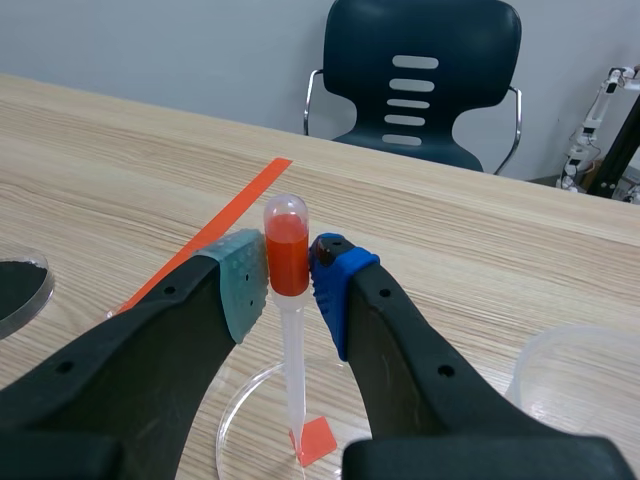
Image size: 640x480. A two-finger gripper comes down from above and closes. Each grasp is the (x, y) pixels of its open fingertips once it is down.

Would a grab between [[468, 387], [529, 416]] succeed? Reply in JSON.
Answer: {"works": true}

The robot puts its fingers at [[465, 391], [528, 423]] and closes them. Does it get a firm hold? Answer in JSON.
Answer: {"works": true}

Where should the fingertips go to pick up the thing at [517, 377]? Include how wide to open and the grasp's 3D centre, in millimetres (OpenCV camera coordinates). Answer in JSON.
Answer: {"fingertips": [[469, 383], [530, 415]], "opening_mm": 28, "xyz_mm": [77, 72, 173]}

